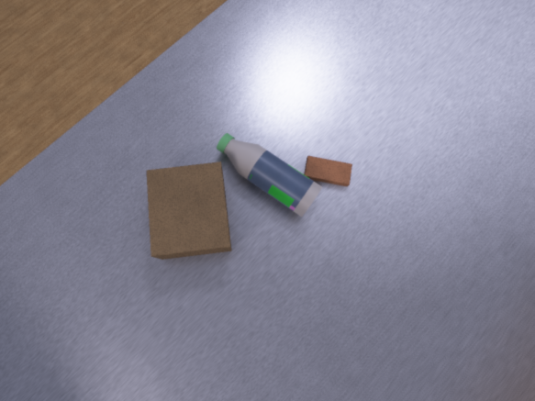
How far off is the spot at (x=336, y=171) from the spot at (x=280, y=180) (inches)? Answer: 4.1
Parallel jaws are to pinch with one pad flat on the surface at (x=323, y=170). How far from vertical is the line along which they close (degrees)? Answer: 0
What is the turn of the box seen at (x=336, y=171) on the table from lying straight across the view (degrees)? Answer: 11
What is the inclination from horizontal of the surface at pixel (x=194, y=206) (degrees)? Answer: 0
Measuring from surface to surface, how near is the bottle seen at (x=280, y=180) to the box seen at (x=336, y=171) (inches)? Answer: 0.3
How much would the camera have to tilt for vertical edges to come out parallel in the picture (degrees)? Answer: 77
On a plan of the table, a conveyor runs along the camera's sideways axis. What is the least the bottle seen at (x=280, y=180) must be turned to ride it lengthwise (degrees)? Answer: 35
